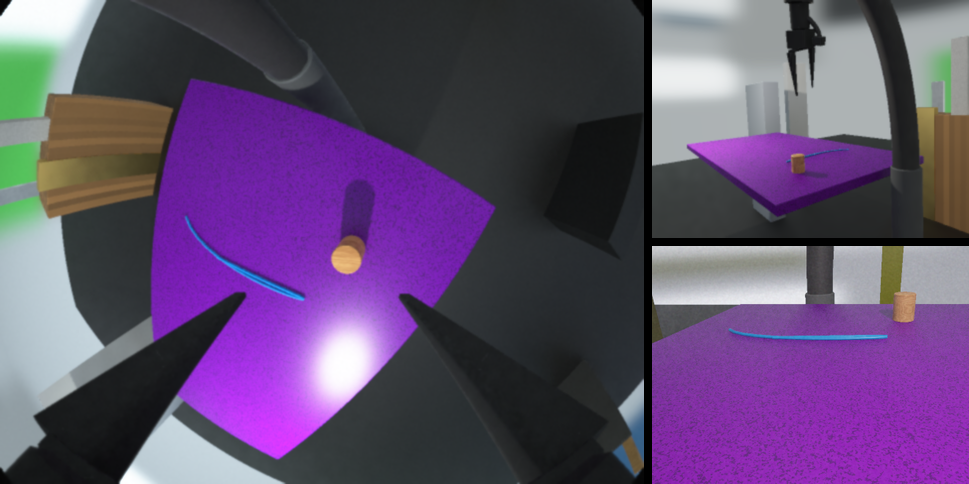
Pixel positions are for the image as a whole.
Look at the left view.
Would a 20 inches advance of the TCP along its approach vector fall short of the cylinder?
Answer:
No
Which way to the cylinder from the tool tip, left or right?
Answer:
Right
